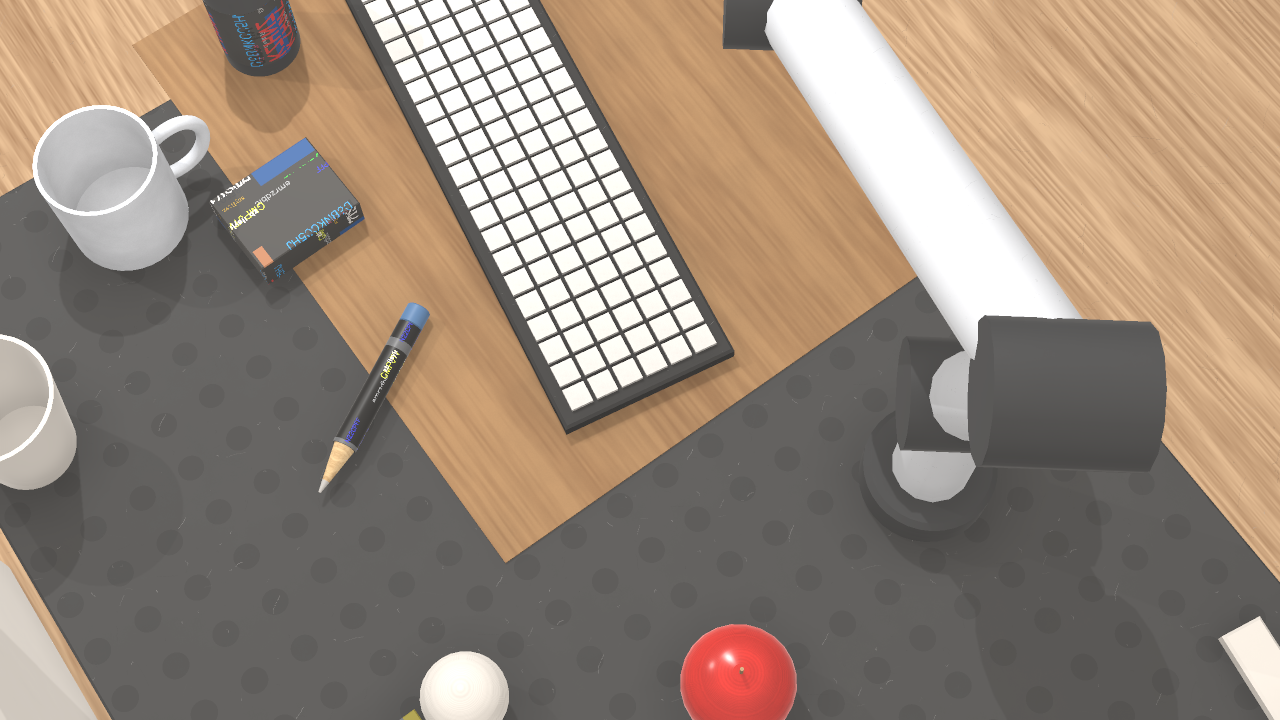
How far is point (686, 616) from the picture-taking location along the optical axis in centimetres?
119.4

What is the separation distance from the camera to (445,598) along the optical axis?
47.17 inches

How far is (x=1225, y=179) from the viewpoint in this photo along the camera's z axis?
2.012m

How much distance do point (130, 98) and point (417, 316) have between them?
943 millimetres

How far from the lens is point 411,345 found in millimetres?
1250

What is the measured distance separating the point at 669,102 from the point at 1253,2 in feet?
3.463

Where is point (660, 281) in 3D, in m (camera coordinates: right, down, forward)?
(0.014, -0.055, 1.261)

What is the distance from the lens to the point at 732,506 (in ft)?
4.006

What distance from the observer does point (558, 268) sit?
1268 mm

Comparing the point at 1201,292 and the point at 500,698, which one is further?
the point at 1201,292

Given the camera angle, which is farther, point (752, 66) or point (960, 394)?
point (752, 66)

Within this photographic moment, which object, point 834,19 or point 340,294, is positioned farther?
point 340,294

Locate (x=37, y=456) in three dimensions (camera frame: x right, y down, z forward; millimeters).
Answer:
(-391, 63, 1165)

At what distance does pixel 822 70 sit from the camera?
0.938m

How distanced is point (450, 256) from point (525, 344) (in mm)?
93

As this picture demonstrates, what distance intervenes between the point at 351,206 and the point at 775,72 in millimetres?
331

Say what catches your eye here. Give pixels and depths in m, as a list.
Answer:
- marker (375, 389): 1.232 m
- keyboard (545, 200): 1.284 m

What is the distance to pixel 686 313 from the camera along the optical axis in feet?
4.108
